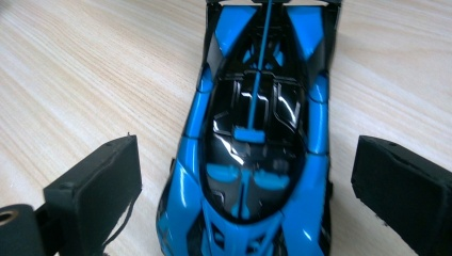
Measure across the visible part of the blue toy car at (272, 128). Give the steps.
True size ≈ 5.7 cm
Edges: (185, 124), (327, 131)
Size in the image = √((327 − 185)² + (131 − 124)²) = 142 px
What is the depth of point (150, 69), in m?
0.154
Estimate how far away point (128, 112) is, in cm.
14.3
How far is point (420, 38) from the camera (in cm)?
13.3
